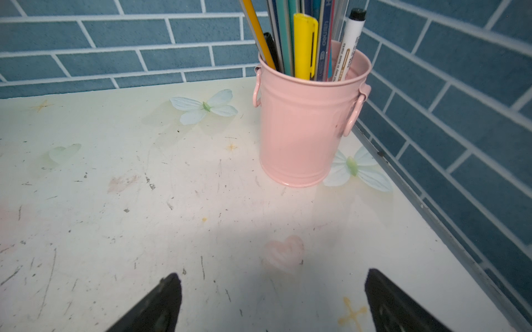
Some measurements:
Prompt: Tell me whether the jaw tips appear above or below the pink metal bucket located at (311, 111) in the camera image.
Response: below

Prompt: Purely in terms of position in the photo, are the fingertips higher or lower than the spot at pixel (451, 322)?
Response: higher

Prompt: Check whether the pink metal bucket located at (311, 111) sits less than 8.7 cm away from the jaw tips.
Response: no

